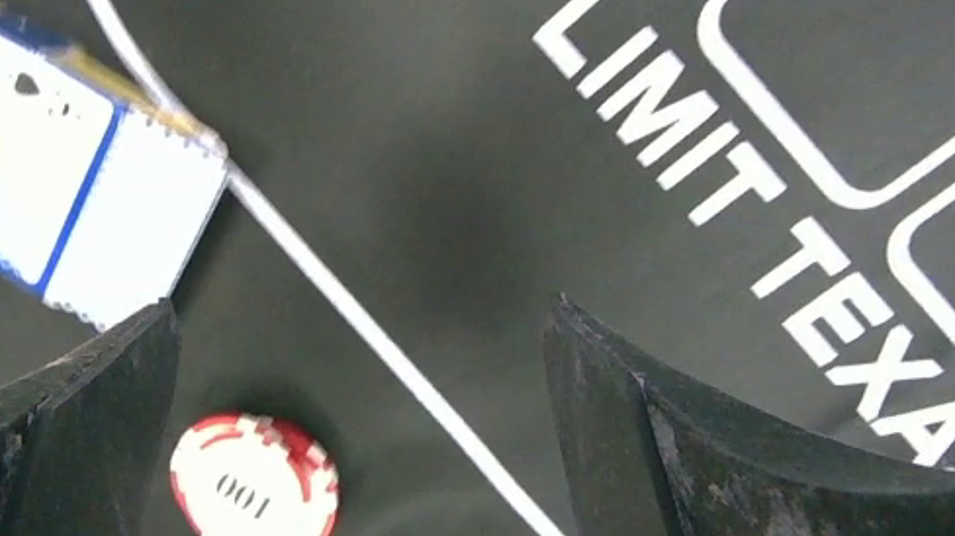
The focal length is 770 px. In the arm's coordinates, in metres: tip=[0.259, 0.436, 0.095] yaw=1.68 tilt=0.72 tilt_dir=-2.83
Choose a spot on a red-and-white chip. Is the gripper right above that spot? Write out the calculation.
Red-and-white chip: at (253, 478)
Spot straight below the gripper: (418, 238)
Error right in the image ≈ -0.049 m
Error up in the image ≈ -0.072 m
Image right, in the arm's axes = (cos(yaw), sin(yaw)) = (cos(1.68), sin(1.68)) = (-0.109, 0.994)
Image up, in the arm's axes = (-sin(yaw), cos(yaw)) = (-0.994, -0.109)
Move = error right × image right + error up × image up = -0.049 × (-0.109, 0.994) + (-0.072) × (-0.994, -0.109) = (0.077, -0.041) m
Goal = tip + move = (0.259, 0.436) + (0.077, -0.041) = (0.336, 0.395) m
Distance to move = √(0.077² + (-0.041)²) = 0.087 m
Lined up (within 0.02 m)? 0.087 ≥ 0.02, so no
